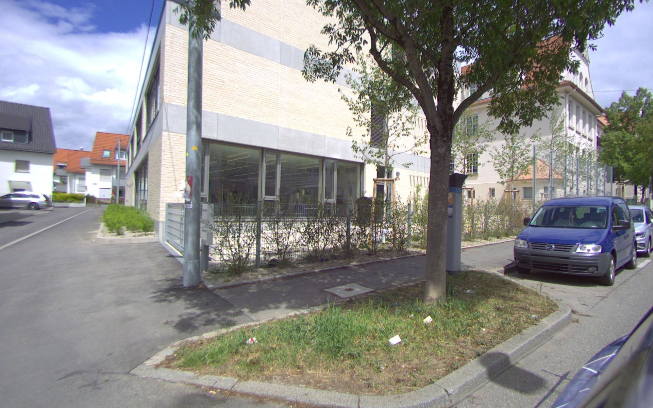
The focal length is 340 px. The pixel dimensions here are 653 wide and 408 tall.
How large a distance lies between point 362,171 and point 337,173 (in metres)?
1.85

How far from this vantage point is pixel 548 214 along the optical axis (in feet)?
29.3

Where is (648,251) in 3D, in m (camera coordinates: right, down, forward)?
(9.92, 1.49, 10.27)

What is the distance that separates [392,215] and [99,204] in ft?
165

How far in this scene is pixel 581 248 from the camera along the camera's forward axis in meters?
6.53

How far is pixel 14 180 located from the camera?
3546 centimetres

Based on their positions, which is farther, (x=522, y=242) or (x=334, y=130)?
(x=334, y=130)

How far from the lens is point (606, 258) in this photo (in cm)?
637

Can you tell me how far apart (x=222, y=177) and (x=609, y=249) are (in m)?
26.6

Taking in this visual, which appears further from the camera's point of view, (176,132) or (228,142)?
(228,142)

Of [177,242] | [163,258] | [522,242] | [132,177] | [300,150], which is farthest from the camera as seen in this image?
[132,177]

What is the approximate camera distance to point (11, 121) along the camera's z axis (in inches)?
1432

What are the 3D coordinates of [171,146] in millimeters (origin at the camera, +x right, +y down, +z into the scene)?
(-5123, -1761, 11521)

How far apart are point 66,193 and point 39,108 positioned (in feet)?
76.2

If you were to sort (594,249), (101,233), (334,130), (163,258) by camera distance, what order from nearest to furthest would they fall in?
(594,249) < (163,258) < (101,233) < (334,130)

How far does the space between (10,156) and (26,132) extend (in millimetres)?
2897

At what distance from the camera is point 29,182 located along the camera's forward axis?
36.2 meters

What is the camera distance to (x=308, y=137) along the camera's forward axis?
15349 millimetres

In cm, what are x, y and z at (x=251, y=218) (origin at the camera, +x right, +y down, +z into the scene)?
(-127, 32, 613)

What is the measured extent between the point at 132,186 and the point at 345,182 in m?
17.4

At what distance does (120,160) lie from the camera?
167 feet

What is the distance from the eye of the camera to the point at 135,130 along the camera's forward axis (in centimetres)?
2624

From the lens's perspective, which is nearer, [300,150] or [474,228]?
[474,228]
